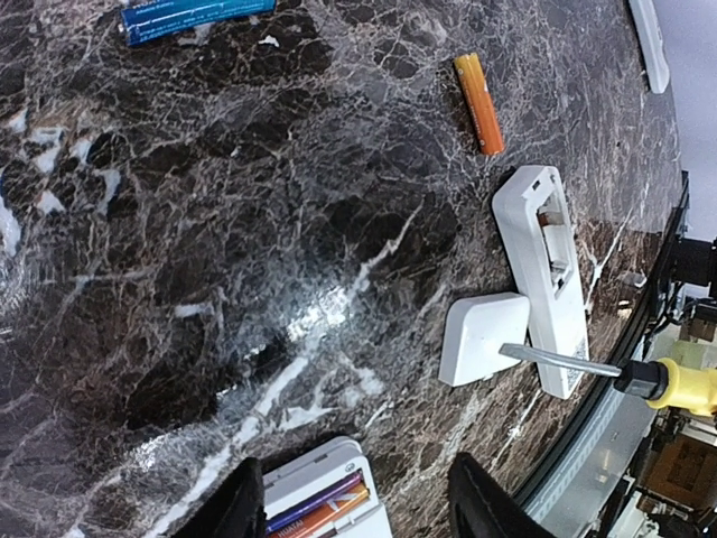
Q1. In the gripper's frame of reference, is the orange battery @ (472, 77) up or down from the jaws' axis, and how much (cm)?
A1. Go 10.2 centimetres up.

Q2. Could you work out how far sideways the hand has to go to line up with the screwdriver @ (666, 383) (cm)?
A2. Looks like 10.9 centimetres right.

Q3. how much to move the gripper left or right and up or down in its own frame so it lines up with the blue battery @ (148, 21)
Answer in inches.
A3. Move the gripper 2.0 inches left and 4.5 inches up.

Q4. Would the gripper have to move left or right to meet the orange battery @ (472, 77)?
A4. Right for the orange battery @ (472, 77).

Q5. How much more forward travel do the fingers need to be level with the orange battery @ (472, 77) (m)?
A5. Approx. 0.091 metres.

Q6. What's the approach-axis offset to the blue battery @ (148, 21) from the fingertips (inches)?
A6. About 1.1 inches along the axis.

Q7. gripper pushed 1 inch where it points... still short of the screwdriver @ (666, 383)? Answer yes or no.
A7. No

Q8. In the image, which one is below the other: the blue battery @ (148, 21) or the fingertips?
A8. The fingertips appear below the blue battery @ (148, 21) in the image.

